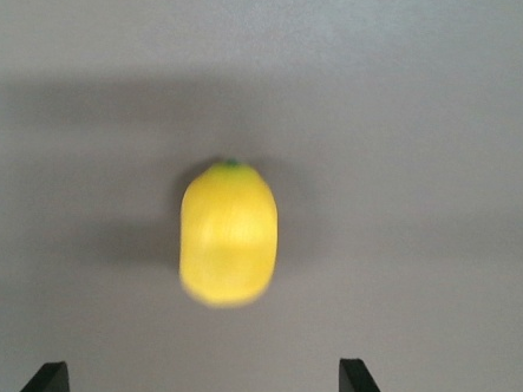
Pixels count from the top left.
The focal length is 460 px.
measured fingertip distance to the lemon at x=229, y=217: 3.7 in
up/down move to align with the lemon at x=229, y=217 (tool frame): up 1.6 in
